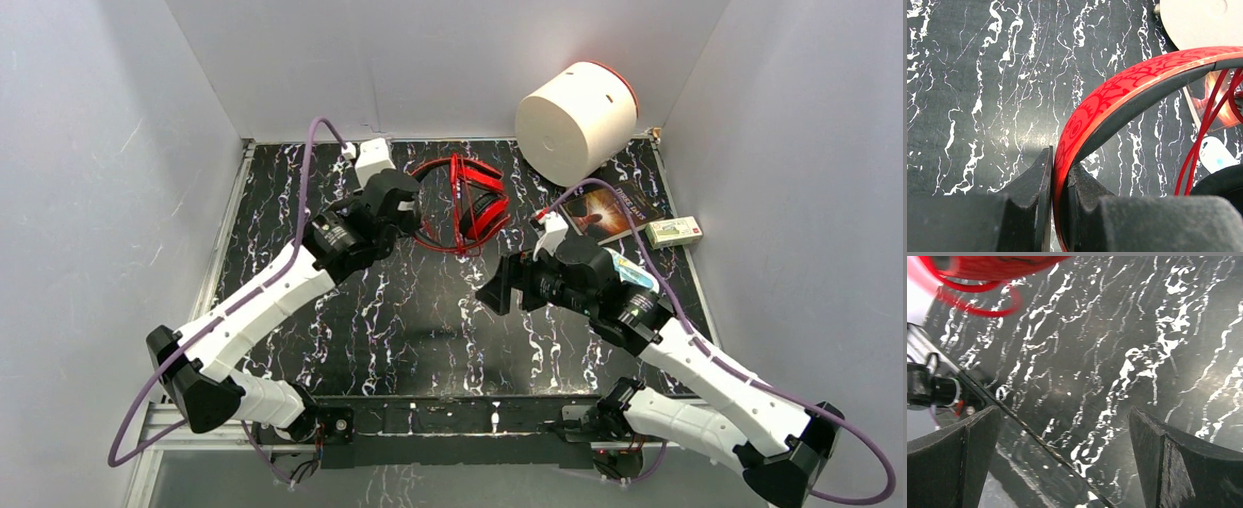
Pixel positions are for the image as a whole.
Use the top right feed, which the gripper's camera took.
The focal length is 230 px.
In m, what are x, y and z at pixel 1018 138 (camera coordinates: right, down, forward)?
(-0.102, 0.023, 0.405)

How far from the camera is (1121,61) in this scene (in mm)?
502

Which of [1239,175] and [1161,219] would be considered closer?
[1161,219]

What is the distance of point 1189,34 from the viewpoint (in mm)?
497

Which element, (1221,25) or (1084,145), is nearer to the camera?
(1084,145)

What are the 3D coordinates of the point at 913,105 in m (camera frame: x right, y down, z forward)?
(-0.267, -0.034, 0.357)

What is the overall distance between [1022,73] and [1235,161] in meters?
0.540

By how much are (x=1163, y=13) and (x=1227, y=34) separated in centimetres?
14.3

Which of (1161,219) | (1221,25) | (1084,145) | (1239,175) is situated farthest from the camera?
(1221,25)

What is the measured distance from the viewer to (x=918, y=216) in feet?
0.101

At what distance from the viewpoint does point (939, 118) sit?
0.367 metres

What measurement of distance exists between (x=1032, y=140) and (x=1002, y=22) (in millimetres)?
235

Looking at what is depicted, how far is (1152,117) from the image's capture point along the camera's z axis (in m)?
0.507

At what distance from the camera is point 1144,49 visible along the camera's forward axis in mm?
527

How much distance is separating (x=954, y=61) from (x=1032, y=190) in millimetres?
389

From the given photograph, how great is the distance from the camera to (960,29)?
0.400 m

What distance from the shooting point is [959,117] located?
0.378m
